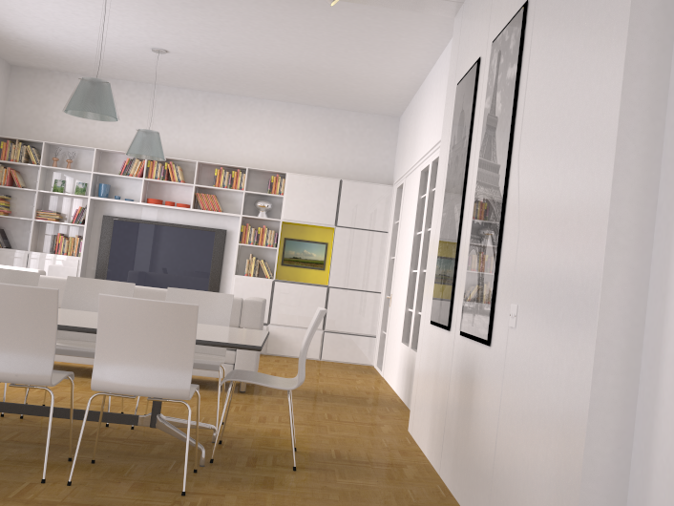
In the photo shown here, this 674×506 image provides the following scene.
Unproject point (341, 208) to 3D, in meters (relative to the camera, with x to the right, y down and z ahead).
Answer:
(0.06, -0.61, 11.54)

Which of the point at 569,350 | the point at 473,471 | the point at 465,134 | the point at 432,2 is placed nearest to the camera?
the point at 569,350

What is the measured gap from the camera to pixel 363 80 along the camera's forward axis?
1005 cm

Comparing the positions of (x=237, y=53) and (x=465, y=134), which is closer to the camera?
(x=465, y=134)

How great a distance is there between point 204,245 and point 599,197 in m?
9.19

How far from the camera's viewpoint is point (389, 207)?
11.6 metres

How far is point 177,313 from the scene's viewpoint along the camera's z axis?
4122 millimetres

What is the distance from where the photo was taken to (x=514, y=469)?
355cm

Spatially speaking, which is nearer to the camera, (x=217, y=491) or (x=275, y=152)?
(x=217, y=491)

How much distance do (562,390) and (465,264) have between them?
7.01 ft

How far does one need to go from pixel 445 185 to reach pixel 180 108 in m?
6.61

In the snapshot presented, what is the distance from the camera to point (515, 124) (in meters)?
4.26

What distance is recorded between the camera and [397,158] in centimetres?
1168

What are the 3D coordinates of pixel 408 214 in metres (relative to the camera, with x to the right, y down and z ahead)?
(0.82, -0.45, 9.71)

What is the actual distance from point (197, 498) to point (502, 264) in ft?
6.13

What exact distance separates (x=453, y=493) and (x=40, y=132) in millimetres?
8998

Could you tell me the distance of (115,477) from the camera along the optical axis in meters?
4.36

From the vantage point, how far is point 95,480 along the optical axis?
4267 mm

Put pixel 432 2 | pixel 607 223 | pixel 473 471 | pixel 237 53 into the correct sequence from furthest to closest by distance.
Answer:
1. pixel 237 53
2. pixel 432 2
3. pixel 473 471
4. pixel 607 223

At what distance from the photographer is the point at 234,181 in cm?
1156

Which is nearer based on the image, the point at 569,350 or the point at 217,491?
the point at 569,350

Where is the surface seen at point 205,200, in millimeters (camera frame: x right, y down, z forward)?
(-1763, -703, 11525)

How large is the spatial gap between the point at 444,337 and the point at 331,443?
1091 mm
